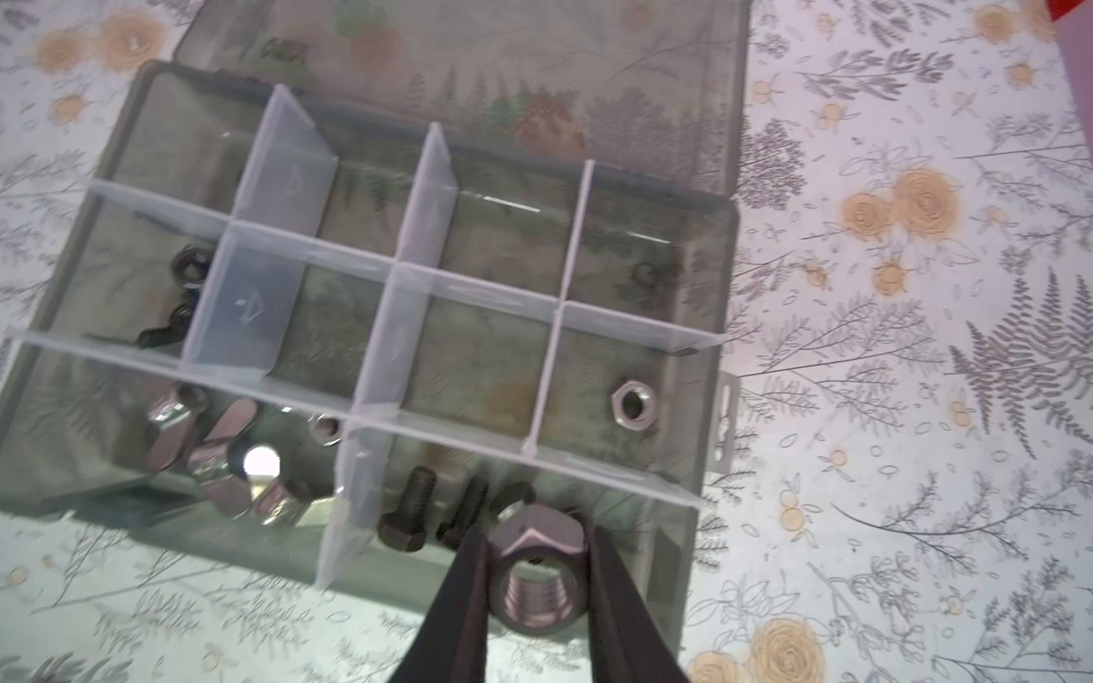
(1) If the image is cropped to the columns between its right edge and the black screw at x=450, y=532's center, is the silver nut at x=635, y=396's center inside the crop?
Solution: yes
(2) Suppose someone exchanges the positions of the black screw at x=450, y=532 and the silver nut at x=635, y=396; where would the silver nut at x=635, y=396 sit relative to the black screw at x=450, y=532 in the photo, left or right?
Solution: left
